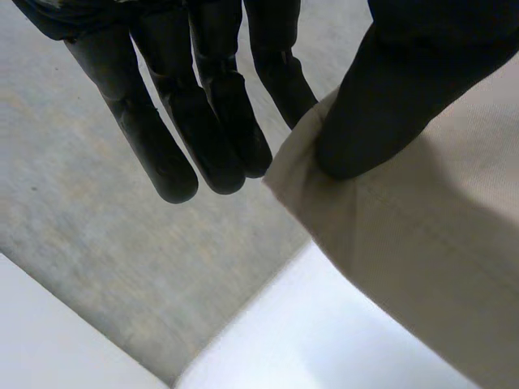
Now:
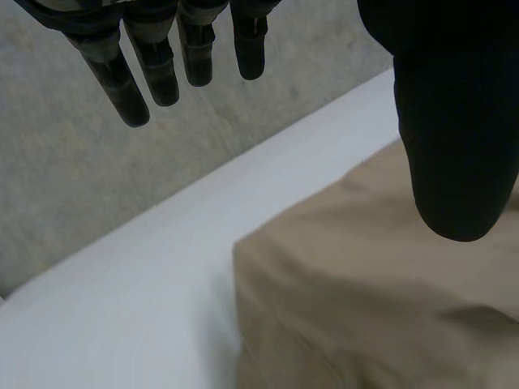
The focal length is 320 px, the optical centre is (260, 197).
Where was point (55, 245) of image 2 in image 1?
[202, 327]
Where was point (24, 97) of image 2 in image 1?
[152, 198]
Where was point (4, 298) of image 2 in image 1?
[171, 387]
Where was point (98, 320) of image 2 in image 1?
out of view
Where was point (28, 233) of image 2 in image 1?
[178, 321]
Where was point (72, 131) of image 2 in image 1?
[196, 217]
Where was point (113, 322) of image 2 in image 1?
out of view
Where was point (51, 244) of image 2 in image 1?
[198, 327]
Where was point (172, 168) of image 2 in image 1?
[291, 226]
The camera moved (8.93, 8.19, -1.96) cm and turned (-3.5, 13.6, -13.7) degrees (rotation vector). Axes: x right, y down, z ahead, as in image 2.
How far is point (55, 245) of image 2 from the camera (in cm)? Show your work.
Match in image 1: (202, 327)
Lens distortion: small
With the camera's turn undone = (202, 327) rotated by (3.5, -13.6, 13.7) degrees = (92, 287)
Parallax in y = 287 − 245 = 42 px
Pixels from centre = 287 − 197 = 90 px
Depth = (focal length × move down − pixels from centre × move ahead) ÷ parallax = (320 × 8.19 − 90 × (-1.96)) ÷ 42 = (2620.8 − (-176.4)) ÷ 42 = 2797.2 ÷ 42 = 66.6 cm
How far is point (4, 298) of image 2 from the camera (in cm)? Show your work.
Match in image 1: (171, 387)
Lens distortion: small
With the camera's turn undone = (171, 387) rotated by (3.5, -13.6, 13.7) degrees = (41, 344)
Parallax in y = 344 − 298 = 46 px
Pixels from centre = 344 − 197 = 147 px
Depth = (focal length × move down − pixels from centre × move ahead) ÷ parallax = (320 × 8.19 − 147 × (-1.96)) ÷ 46 = (2620.8 − (-288.12)) ÷ 46 = 2908.92 ÷ 46 = 63.2 cm
